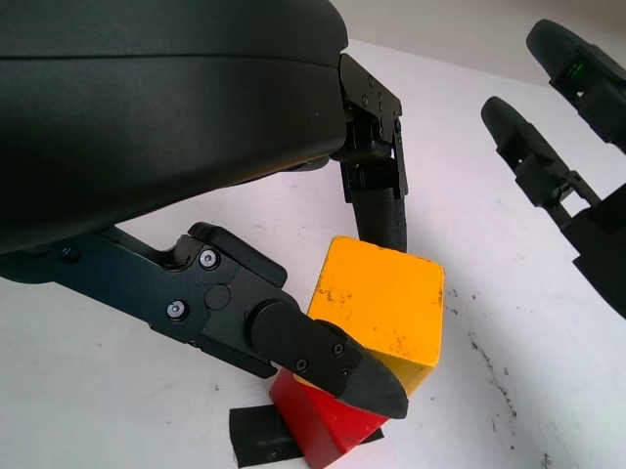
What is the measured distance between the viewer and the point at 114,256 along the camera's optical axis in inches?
2.81

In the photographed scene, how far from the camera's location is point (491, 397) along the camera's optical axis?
258mm

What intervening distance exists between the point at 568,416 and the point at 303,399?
21.4 centimetres

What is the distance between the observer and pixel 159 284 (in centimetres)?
7.7

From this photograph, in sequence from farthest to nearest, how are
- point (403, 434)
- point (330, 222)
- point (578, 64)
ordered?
point (330, 222), point (403, 434), point (578, 64)

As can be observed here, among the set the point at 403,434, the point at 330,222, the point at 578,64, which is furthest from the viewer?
the point at 330,222

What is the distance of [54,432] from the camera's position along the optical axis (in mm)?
172

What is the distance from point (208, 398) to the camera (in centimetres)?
20.1

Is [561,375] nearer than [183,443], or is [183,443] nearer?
[183,443]

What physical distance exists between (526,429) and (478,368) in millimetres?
45

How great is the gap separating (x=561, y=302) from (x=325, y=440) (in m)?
0.28

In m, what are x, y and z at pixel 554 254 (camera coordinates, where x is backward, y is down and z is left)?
(-0.384, 0.023, -0.245)

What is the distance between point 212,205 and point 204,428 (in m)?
0.15

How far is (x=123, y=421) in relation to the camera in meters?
0.18

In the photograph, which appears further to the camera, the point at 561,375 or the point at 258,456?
the point at 561,375

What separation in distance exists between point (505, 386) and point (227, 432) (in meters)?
0.19

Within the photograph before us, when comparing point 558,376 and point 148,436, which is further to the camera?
point 558,376

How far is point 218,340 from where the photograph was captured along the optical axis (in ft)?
0.28

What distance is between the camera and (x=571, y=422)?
0.873 feet

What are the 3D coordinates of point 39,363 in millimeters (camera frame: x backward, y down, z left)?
(-187, 65, 134)

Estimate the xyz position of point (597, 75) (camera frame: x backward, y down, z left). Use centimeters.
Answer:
(-15.3, -6.3, -11.5)

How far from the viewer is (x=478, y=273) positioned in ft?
1.09

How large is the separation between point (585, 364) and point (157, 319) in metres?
0.35
